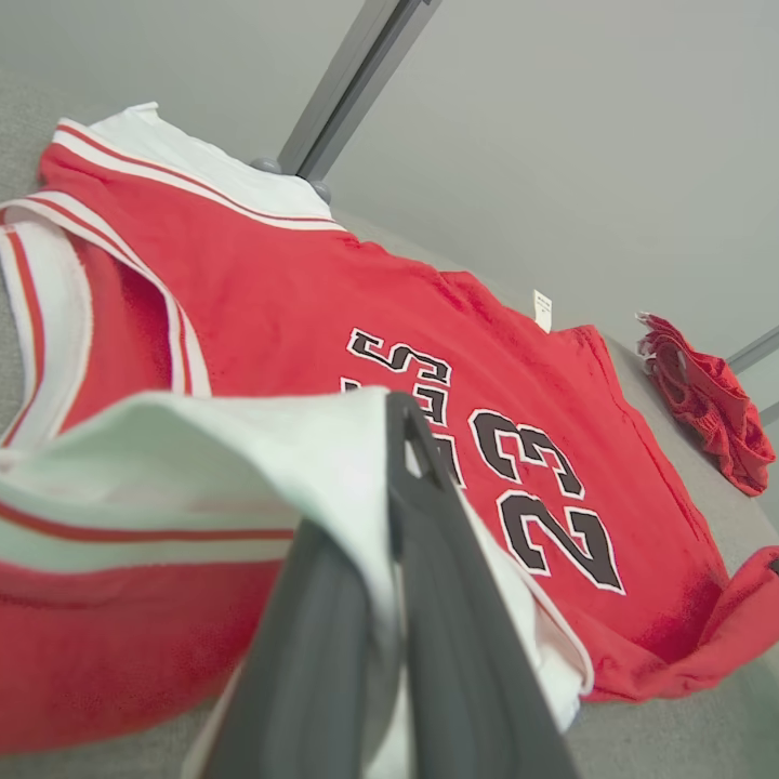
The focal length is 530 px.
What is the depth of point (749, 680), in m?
0.321
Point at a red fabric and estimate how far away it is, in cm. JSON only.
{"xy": [692, 377], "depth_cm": 51.2}
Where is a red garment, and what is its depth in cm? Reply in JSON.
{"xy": [193, 285], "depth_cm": 22.8}
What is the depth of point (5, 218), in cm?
19.6
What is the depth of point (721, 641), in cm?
25.9
